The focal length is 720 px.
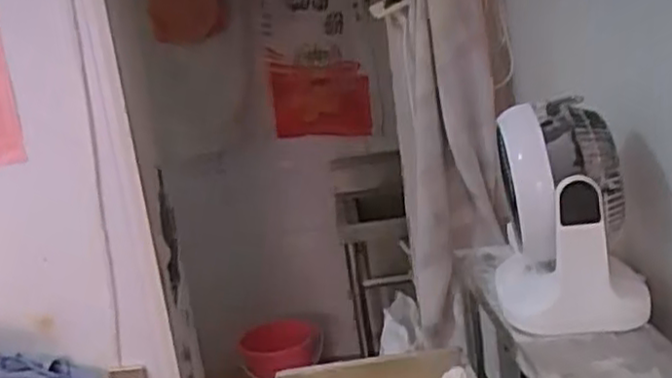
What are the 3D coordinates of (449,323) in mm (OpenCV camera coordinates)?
(259, 308, 1640)

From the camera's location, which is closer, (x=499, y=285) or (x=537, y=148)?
(x=537, y=148)

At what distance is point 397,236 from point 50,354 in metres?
1.125

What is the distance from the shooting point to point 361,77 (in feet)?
7.793

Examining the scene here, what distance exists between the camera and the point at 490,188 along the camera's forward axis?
165.7cm

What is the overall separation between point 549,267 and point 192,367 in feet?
3.884

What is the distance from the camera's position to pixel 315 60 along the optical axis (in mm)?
2277

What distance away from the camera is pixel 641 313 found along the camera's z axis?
877 mm

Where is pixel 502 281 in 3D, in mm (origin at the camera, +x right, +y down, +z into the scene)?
(241, 134, 1042)

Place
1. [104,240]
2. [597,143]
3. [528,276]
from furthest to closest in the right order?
1. [104,240]
2. [528,276]
3. [597,143]

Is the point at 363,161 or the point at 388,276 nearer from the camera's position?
the point at 388,276

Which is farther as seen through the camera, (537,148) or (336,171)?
(336,171)

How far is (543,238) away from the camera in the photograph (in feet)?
3.063

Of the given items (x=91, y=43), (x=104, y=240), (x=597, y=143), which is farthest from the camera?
(x=104, y=240)

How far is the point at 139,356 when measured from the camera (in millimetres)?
1711

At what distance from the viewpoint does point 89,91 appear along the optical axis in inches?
57.45

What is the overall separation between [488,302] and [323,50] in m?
1.295

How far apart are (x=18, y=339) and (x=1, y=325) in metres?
0.050

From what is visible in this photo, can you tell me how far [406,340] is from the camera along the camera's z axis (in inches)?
72.21

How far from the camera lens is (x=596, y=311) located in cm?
89.5

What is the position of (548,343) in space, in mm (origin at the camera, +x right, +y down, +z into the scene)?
(251, 182, 849)

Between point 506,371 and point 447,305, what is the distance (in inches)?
16.66

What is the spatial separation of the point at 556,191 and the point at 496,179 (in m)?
0.770
